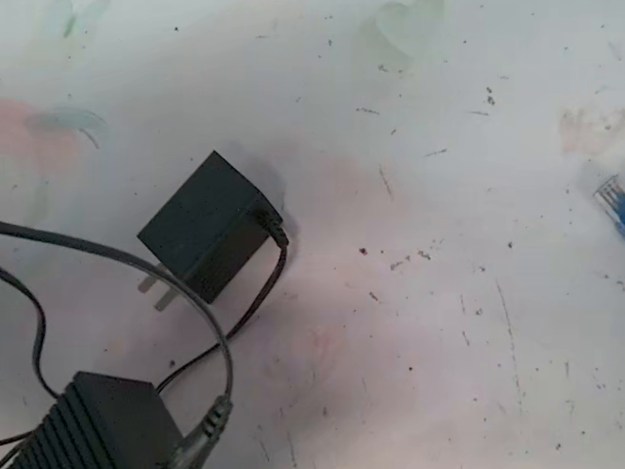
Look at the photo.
From the viewpoint of this photo, the spot at (436,51) is 12.1 in away.
Given the spot at (338,293) and the spot at (538,415), the farther one from the lens is the spot at (338,293).
Checking the spot at (60,280) against the spot at (467,183), the farther from the camera turns out to be the spot at (60,280).
The camera sees the spot at (325,199) at a depth of 11.6 in.
The camera's distance to the spot at (569,32) comes out to 11.3 in.
